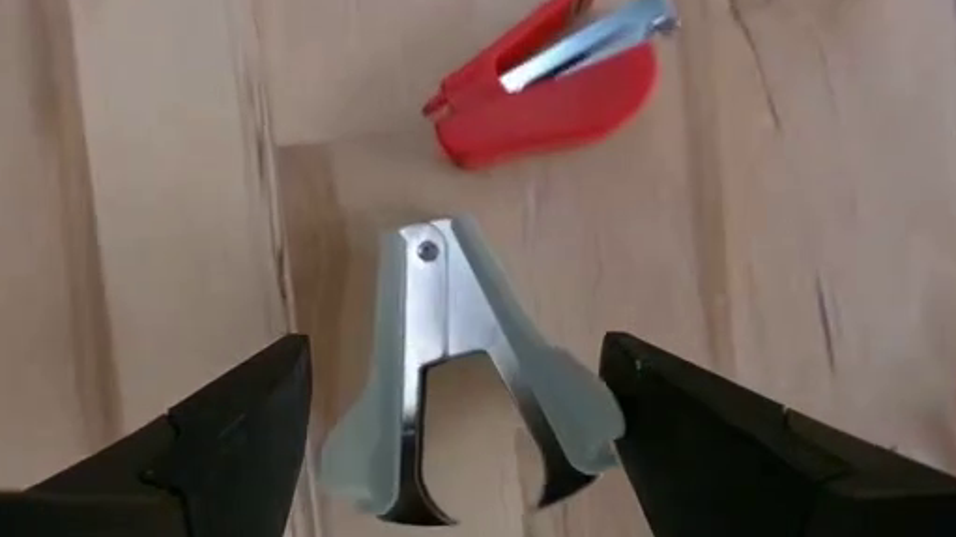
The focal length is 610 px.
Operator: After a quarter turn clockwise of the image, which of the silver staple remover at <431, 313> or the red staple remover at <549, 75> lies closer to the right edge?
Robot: the red staple remover
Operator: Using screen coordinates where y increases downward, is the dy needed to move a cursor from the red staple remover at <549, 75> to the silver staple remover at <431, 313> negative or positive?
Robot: positive
